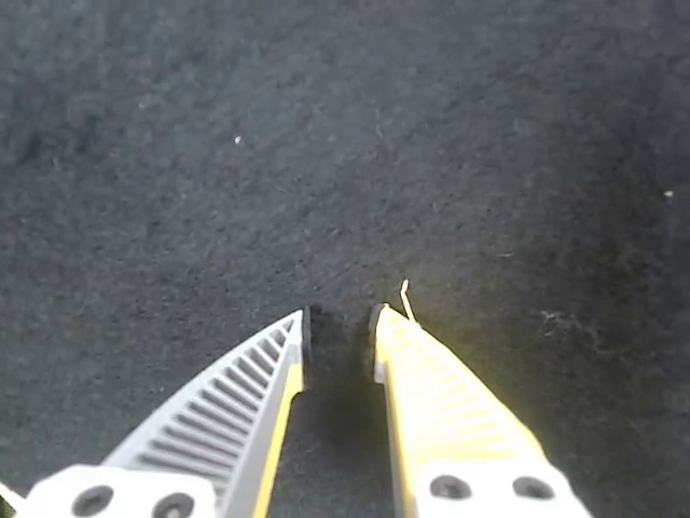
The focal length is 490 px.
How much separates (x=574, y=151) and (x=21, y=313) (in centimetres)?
17.3

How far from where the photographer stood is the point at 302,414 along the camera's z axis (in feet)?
0.51

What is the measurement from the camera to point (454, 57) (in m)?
0.13

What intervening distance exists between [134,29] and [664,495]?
21.0 cm

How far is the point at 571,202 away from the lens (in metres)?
0.13

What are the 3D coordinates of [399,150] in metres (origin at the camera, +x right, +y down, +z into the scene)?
(0.015, -0.030, 0.134)

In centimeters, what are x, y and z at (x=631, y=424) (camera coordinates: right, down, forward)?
(8.6, 4.9, 14.6)

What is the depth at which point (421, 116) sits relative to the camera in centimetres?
13.2

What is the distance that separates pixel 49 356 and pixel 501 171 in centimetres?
15.2

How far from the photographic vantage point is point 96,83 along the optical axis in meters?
0.14

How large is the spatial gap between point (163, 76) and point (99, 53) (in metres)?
0.02

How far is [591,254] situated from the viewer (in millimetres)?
136

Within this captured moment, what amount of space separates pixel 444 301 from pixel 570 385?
1.78 inches

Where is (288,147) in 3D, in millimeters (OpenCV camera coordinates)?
(-16, -32, 137)

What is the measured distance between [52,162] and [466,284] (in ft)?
0.42

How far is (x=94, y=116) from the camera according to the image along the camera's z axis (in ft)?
0.46

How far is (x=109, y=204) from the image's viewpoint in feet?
0.48

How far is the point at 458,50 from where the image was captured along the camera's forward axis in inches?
5.00

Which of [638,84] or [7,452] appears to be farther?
[7,452]
